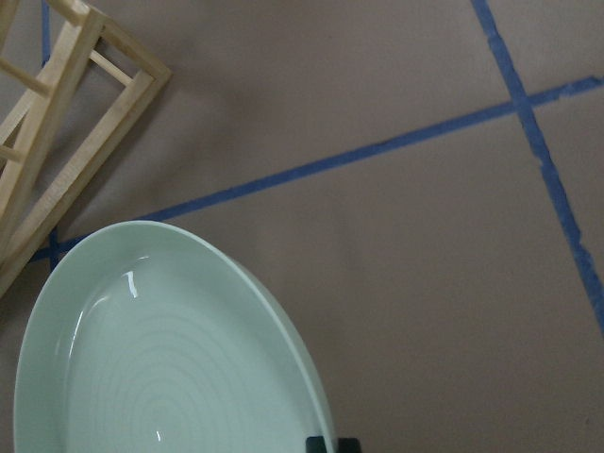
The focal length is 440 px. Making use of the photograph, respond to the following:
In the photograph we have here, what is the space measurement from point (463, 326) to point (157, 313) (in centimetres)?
20.4

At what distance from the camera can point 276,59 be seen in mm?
387

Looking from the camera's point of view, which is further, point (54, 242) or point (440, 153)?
point (54, 242)

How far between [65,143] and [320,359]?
0.321 metres

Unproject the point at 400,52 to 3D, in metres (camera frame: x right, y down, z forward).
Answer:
(0.079, -0.142, 0.353)

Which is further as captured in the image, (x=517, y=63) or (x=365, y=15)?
(x=365, y=15)

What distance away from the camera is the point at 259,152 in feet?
1.222

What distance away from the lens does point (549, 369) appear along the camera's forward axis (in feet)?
0.928

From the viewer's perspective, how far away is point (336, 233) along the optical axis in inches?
13.38

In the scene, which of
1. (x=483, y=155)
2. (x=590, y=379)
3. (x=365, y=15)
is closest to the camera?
(x=590, y=379)

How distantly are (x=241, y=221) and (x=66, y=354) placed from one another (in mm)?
162

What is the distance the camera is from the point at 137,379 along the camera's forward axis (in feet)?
0.718

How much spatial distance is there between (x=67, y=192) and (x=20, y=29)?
8.94 inches

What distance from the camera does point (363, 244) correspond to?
1.093 feet

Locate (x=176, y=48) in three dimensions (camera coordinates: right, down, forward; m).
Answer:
(-0.120, -0.172, 0.417)

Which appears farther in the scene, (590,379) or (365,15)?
(365,15)

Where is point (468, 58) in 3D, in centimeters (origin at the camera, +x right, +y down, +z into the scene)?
(12.6, -13.0, 33.4)

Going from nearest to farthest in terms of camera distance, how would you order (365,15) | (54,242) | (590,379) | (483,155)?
(590,379), (483,155), (365,15), (54,242)

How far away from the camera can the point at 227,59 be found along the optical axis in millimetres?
400

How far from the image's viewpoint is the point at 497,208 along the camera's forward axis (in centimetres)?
30.9

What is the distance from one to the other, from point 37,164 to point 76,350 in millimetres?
156

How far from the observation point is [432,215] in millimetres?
322

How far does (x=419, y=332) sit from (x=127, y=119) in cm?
31.0
